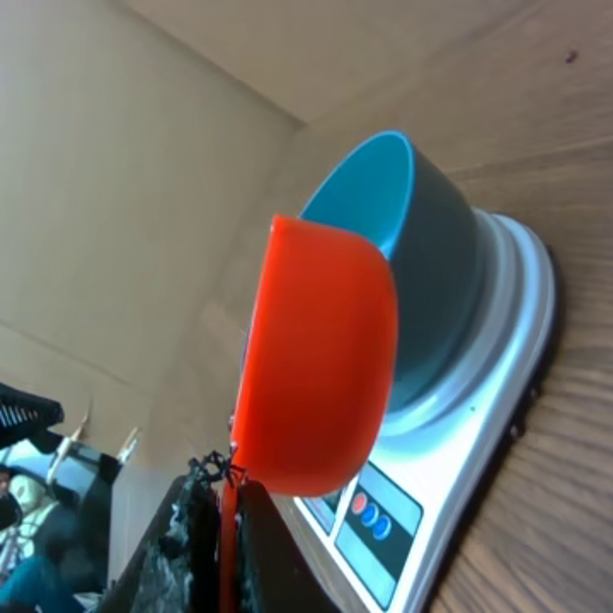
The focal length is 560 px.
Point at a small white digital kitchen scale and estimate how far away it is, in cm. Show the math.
Pixel: (383, 521)
Endpoints: (347, 578), (527, 230)
Apparent size = sqrt((527 - 347)^2 + (578 - 230)^2) = 392 px
Actual size: about 20.9 cm
Depth = focal length * actual size / apparent size = 560 * 20.9 / 392 = 29.9 cm
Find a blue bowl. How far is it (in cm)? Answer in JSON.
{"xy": [387, 198], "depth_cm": 34.8}
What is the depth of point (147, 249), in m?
1.082
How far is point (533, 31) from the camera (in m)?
0.428
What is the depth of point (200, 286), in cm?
111.1
